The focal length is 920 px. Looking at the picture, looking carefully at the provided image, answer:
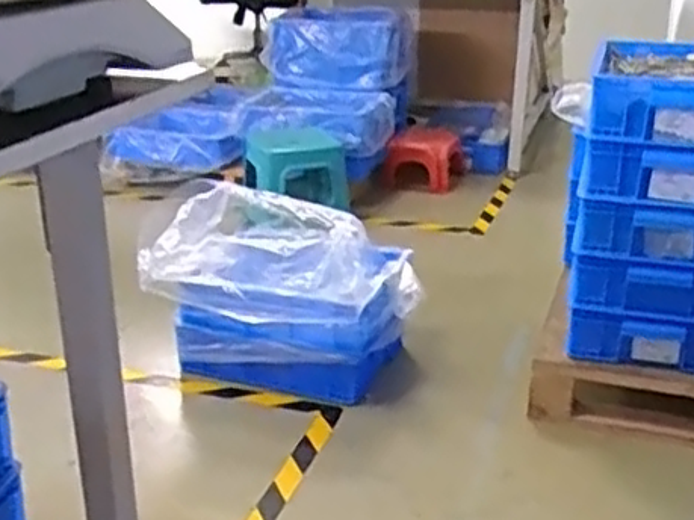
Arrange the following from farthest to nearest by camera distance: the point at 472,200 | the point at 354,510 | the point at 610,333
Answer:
the point at 472,200 → the point at 610,333 → the point at 354,510

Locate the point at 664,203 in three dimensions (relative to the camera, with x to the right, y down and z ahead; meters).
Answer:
(0.542, -0.097, 1.562)

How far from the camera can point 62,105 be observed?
2.618 ft

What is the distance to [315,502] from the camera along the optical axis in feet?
4.912

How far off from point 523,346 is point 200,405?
69.3 centimetres

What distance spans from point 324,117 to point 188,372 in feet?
3.231

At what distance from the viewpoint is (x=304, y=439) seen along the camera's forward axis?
1662 mm

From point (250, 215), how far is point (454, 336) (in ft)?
1.725

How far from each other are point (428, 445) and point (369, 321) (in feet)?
0.824

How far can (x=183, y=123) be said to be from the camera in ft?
9.468

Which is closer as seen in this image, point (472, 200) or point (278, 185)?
point (278, 185)

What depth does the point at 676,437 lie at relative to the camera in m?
1.625

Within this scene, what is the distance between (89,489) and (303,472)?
642mm

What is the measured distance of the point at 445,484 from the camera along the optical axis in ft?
5.176

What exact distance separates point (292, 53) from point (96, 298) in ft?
6.906

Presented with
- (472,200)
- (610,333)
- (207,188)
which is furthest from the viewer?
(472,200)

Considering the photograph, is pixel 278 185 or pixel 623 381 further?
pixel 278 185

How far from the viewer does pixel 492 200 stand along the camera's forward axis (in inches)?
111.55

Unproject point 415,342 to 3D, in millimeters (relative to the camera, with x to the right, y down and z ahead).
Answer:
(148, 180, 2003)

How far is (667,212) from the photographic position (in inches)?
61.62

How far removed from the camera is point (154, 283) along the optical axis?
1738 mm

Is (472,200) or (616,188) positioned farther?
(472,200)

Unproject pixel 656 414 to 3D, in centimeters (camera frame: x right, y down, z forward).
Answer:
(55.8, 27.9, 164.8)
